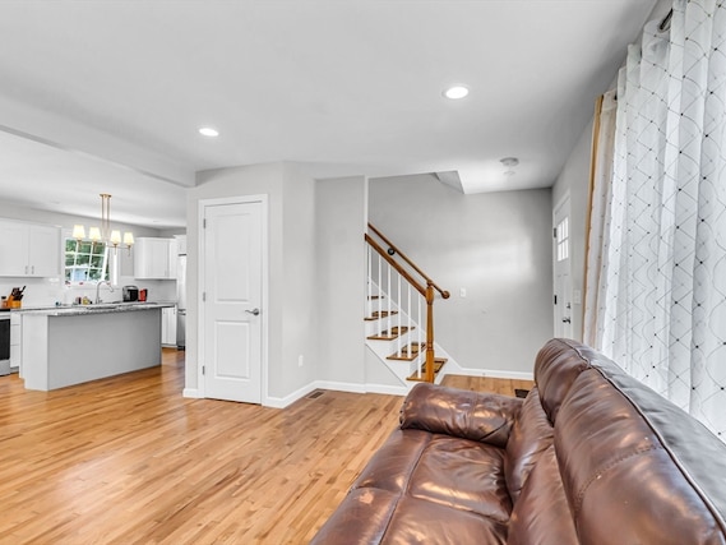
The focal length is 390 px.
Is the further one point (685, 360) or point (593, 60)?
point (593, 60)

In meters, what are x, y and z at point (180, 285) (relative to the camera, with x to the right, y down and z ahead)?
(-3.49, 0.25, 7.60)

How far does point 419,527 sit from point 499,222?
4496 mm

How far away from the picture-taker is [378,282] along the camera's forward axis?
543 centimetres

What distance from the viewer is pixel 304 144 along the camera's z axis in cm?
340

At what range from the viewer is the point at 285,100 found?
8.48ft

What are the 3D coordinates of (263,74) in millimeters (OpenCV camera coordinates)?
(-573, -1145, 2272)

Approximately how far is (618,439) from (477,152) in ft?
10.4

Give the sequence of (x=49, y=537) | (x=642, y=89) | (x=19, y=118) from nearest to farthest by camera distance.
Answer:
(x=642, y=89) < (x=49, y=537) < (x=19, y=118)

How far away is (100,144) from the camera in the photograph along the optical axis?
323 cm

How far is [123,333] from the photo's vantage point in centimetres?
524

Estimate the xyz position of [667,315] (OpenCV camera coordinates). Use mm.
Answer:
(1109, 158, 1368)

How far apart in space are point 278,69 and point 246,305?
2.40 metres

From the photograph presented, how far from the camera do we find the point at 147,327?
5.57 metres

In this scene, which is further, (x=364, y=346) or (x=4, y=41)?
(x=364, y=346)

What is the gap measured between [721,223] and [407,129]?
2.34m

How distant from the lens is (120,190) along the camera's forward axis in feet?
17.1

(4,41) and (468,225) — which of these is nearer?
(4,41)

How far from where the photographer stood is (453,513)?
1.25 meters

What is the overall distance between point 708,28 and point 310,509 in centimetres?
259

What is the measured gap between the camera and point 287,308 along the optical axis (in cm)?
389

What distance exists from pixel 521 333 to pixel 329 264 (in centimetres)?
265

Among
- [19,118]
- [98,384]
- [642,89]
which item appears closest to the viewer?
[642,89]
